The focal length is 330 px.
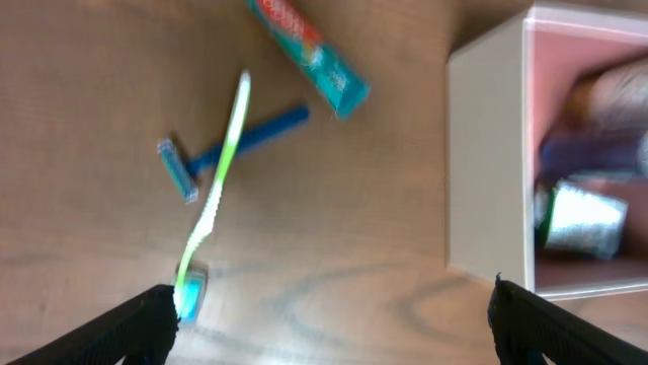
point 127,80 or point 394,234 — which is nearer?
point 127,80

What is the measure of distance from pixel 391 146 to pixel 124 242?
8.81 inches

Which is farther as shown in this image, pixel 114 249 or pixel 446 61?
pixel 446 61

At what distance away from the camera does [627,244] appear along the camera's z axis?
31.6 cm

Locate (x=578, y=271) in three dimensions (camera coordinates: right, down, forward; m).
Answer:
(0.207, 0.072, 0.267)

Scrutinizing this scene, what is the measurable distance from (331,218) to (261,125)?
94 millimetres

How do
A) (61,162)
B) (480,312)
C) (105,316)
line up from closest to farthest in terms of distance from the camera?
(105,316)
(61,162)
(480,312)

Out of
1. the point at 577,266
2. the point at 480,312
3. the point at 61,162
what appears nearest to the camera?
the point at 61,162

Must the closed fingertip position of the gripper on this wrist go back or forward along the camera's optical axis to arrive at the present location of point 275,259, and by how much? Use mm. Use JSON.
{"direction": "forward", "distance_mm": 170}

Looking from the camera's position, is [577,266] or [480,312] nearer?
[577,266]

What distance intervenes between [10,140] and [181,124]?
11.1 centimetres

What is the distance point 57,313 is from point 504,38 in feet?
1.210

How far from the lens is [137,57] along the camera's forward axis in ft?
0.792

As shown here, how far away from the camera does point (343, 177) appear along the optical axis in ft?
0.909

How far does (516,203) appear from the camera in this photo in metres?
0.215

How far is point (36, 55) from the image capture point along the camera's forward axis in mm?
227

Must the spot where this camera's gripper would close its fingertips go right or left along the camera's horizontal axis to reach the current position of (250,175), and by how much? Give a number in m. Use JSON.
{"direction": "left", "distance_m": 0.059}

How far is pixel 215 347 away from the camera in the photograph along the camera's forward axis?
0.835 ft

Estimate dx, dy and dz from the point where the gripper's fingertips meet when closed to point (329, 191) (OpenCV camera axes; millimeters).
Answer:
(4, -27, 179)

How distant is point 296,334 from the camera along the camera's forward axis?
269 mm

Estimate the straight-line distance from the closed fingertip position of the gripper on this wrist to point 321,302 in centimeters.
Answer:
19.0

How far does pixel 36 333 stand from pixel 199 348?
0.360 feet

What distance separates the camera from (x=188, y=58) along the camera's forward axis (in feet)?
0.819

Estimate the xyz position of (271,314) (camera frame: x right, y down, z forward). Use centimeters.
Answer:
(-4.4, 10.6, 26.4)

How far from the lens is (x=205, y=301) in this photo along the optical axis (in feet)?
0.830

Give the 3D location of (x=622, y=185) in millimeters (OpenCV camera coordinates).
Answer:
(294, 2, 324)

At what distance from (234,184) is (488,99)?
20.2 cm
